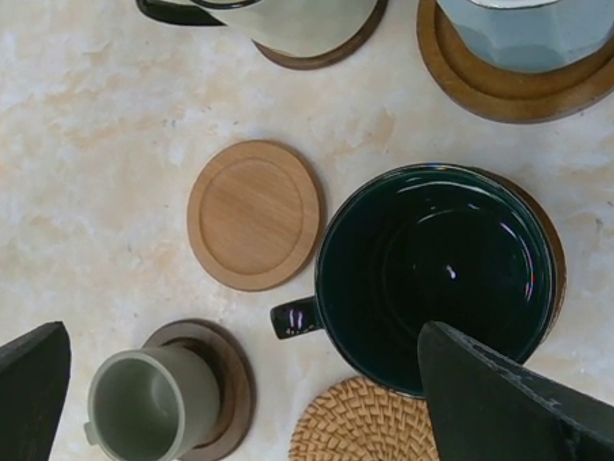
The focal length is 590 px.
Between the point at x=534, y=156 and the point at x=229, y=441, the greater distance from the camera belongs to the point at x=229, y=441.
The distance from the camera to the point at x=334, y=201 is 13.3 inches.
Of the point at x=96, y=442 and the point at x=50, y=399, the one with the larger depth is the point at x=96, y=442.
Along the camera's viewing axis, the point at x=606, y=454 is 2.9 inches out.
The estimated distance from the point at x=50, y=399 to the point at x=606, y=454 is 4.3 inches.
